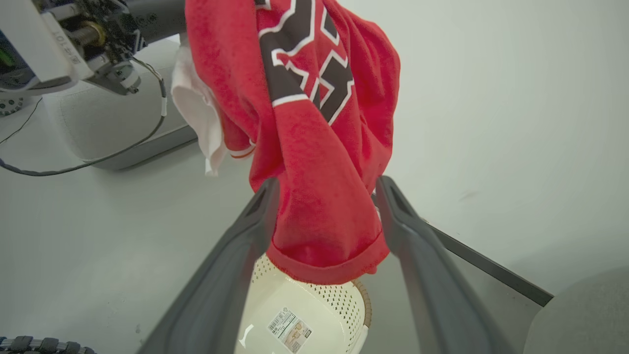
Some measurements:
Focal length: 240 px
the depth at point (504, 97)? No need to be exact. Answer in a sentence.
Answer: It's about 40 centimetres away.
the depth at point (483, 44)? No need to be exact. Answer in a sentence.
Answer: It's about 39 centimetres away.
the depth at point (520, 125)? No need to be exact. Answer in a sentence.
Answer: It's about 40 centimetres away.
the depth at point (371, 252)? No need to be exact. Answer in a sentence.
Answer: It's about 13 centimetres away.
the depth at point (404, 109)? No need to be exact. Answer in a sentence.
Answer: It's about 55 centimetres away.
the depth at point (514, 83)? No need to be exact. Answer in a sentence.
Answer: It's about 38 centimetres away.
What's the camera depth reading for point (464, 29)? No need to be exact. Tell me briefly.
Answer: About 40 centimetres.
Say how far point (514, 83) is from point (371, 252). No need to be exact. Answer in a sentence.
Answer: It comes to 42 centimetres.
